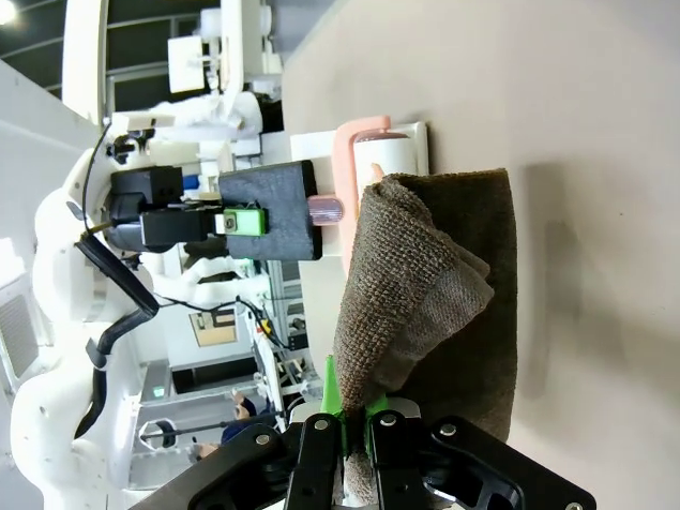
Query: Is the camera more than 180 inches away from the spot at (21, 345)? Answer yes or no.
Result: No
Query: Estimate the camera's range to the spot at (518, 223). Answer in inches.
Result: 8.6 inches
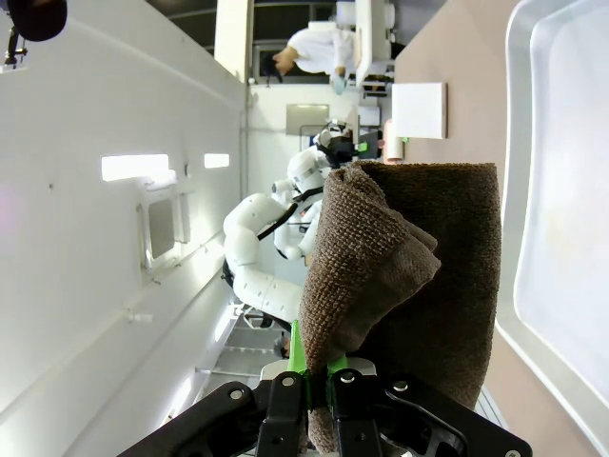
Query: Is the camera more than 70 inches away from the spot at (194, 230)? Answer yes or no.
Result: Yes
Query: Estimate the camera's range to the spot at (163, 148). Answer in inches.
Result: 119.7 inches
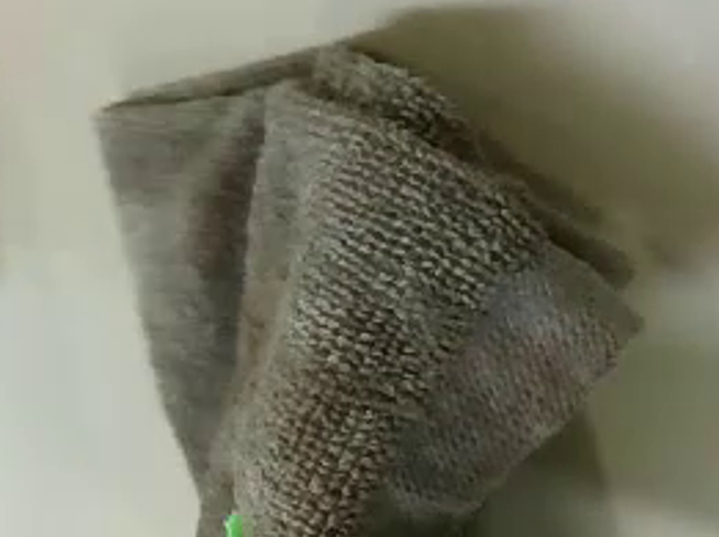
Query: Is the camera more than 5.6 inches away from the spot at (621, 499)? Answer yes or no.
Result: Yes
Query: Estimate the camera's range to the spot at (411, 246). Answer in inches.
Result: 4.6 inches
